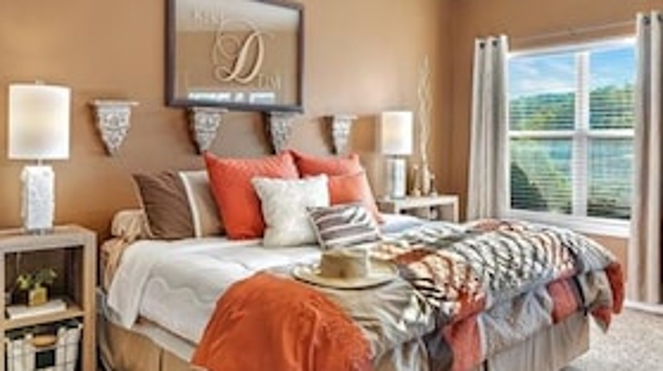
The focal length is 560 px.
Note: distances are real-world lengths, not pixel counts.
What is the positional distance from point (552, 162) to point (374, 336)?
3542 mm

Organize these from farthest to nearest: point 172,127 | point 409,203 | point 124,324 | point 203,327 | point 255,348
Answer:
point 409,203
point 172,127
point 124,324
point 203,327
point 255,348

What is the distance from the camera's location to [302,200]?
3136 millimetres

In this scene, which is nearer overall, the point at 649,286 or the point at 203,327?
the point at 203,327

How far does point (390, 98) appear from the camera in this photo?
4.90 m

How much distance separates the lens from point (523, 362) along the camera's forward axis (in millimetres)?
2675

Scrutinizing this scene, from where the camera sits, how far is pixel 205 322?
7.60ft

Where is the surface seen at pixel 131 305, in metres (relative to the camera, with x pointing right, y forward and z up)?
(-0.90, 2.86, -0.54)

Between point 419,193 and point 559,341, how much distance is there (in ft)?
7.43

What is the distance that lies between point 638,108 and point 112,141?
359cm

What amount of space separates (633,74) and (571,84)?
57 centimetres

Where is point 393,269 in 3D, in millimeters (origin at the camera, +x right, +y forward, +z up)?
(264, 2264, -322)

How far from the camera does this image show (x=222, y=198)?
321 cm

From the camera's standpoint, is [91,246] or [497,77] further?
[497,77]

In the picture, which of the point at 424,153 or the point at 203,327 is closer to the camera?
the point at 203,327

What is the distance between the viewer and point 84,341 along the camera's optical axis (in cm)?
304

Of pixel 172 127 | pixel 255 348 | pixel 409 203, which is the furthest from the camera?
pixel 409 203

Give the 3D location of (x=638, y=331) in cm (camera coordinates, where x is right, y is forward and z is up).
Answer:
(202, 358, -94)

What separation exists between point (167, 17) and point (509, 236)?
7.93ft

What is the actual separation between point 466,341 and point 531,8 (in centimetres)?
347

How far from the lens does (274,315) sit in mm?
1936

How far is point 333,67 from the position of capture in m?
4.44

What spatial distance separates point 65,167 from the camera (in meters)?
3.31
